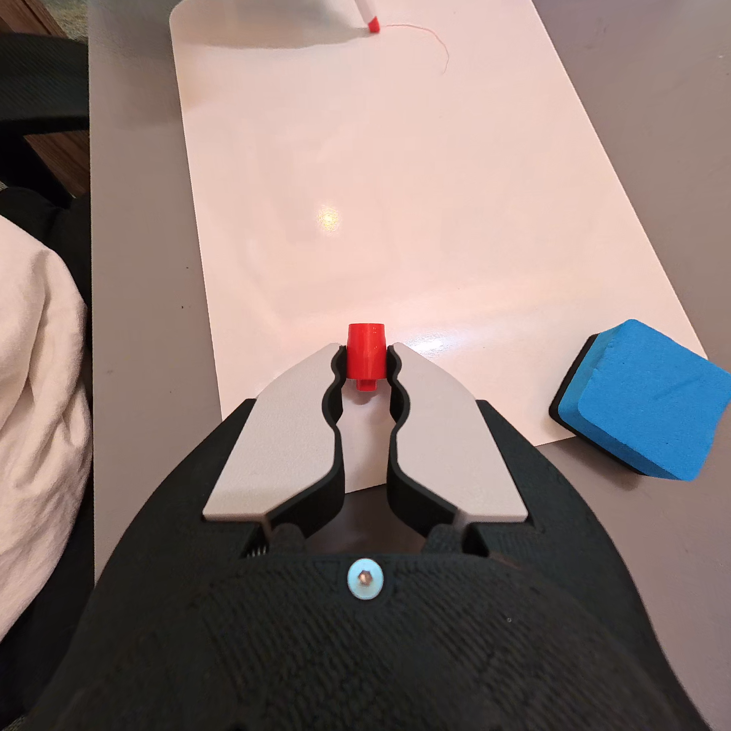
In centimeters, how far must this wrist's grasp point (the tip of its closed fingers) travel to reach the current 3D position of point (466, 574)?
10.4

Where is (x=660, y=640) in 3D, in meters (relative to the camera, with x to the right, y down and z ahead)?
(0.119, 0.111, 0.123)

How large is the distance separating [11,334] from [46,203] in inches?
7.28

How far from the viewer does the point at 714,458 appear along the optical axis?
0.456 feet

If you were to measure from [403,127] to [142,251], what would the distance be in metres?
0.162

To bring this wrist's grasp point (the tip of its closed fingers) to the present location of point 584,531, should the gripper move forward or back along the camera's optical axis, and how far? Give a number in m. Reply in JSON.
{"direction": "back", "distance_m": 0.084}

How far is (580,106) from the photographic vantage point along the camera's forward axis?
0.597 feet

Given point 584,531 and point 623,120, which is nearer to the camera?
point 584,531

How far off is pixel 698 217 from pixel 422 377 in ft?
0.630

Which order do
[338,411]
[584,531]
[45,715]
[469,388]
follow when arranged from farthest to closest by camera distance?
[469,388], [338,411], [584,531], [45,715]

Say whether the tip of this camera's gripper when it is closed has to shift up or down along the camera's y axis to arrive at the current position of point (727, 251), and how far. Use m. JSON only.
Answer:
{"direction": "up", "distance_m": 0.053}

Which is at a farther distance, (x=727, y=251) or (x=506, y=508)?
(x=727, y=251)

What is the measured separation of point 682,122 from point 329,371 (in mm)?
256

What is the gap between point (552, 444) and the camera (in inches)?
5.54

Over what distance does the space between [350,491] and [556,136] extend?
0.226 meters

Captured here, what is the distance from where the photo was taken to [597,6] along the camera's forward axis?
0.201m

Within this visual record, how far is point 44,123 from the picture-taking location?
0.251 metres

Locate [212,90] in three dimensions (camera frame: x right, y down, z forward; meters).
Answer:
(-0.092, -0.166, 0.185)

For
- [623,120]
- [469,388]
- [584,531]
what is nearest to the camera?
[584,531]

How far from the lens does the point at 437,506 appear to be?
65mm

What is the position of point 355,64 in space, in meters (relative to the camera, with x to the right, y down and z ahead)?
(-0.006, -0.186, 0.189)

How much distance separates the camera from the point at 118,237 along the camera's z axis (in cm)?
16.5

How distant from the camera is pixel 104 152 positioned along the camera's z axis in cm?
17.6

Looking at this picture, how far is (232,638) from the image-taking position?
4.4 cm

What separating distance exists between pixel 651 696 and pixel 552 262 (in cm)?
16.5

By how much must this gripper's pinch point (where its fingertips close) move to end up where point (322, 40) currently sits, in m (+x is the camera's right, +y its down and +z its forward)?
(-0.028, -0.198, 0.049)
